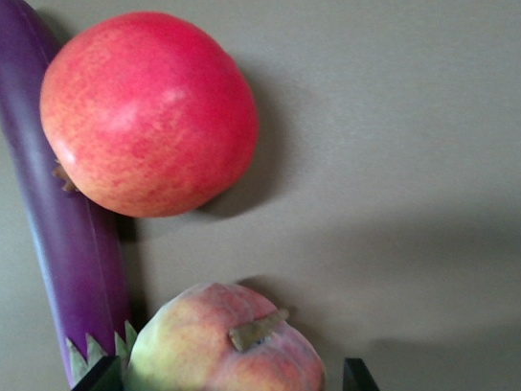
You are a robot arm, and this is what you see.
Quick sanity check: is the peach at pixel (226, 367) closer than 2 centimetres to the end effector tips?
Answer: no
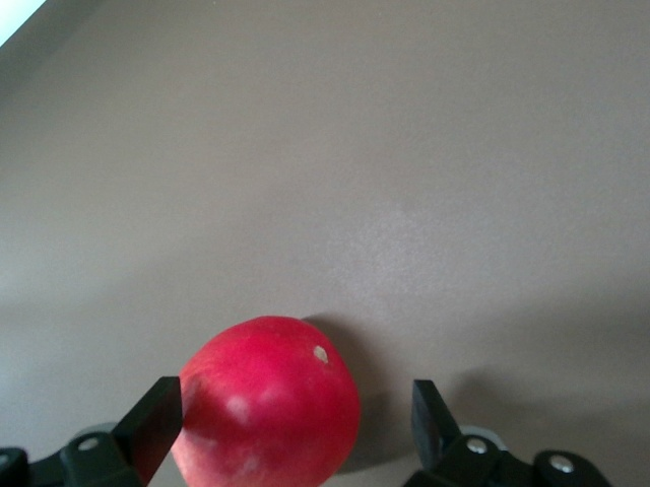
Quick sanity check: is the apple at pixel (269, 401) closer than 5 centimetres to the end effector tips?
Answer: yes
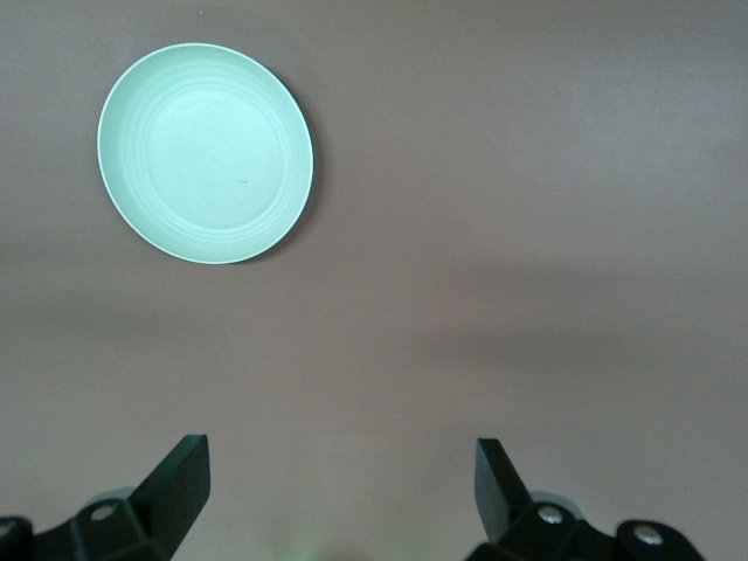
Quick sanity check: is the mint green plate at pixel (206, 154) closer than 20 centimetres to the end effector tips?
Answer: no
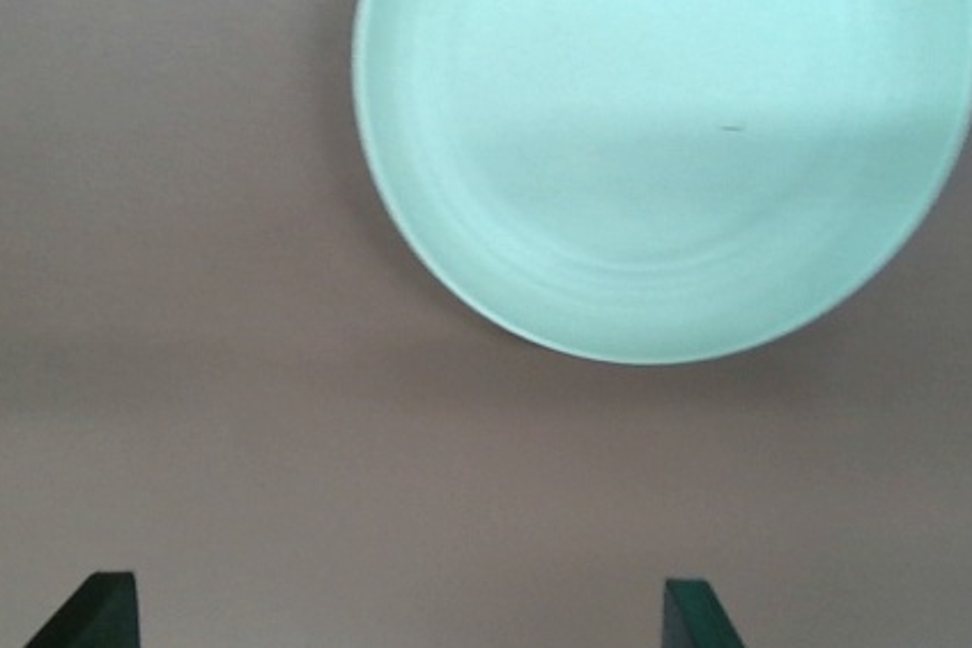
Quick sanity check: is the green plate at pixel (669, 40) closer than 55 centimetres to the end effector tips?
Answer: yes
